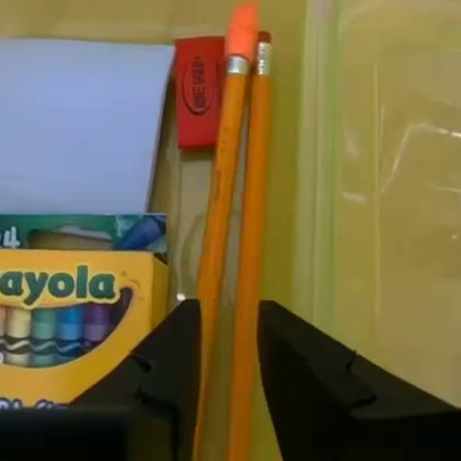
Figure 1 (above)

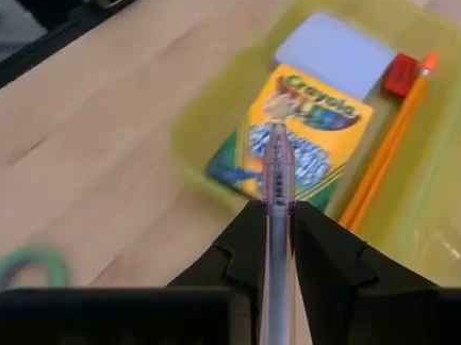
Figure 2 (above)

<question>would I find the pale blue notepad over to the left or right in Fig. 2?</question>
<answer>Right.</answer>
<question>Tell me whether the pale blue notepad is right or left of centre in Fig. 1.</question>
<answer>Left.</answer>
